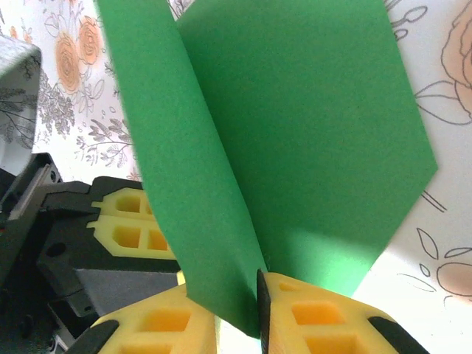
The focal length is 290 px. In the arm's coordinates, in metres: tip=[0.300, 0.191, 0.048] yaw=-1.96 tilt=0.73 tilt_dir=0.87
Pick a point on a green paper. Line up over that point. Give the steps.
Green paper: pixel (190, 187)
Going straight down, the gripper lands at: (295, 247)
Error right in the image ≈ 0.001 m
Error up in the image ≈ 0.037 m
Image right, in the arm's axes = (cos(yaw), sin(yaw)) = (cos(-1.96), sin(-1.96)) = (-0.379, -0.925)
Image up, in the arm's axes = (-sin(yaw), cos(yaw)) = (0.925, -0.379)
Move = error right × image right + error up × image up = 0.001 × (-0.379, -0.925) + 0.037 × (0.925, -0.379) = (0.034, -0.015) m
Goal = tip + move = (0.300, 0.191) + (0.034, -0.015) = (0.334, 0.176) m
Distance to move = √(0.034² + (-0.015)²) = 0.037 m
Lined up to begin with (within 0.02 m)? 0.037 ≥ 0.02, so no
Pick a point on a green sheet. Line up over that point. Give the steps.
Green sheet: pixel (302, 80)
Going straight down, the gripper lands at: (295, 247)
Error right in the image ≈ 0.001 m
Error up in the image ≈ 0.065 m
Image right, in the arm's axes = (cos(yaw), sin(yaw)) = (cos(-1.96), sin(-1.96)) = (-0.379, -0.925)
Image up, in the arm's axes = (-sin(yaw), cos(yaw)) = (0.925, -0.379)
Move = error right × image right + error up × image up = 0.001 × (-0.379, -0.925) + 0.065 × (0.925, -0.379) = (0.060, -0.026) m
Goal = tip + move = (0.300, 0.191) + (0.060, -0.026) = (0.360, 0.165) m
Distance to move = √(0.060² + (-0.026)²) = 0.065 m
Lined up to begin with (within 0.02 m)? 0.065 ≥ 0.02, so no
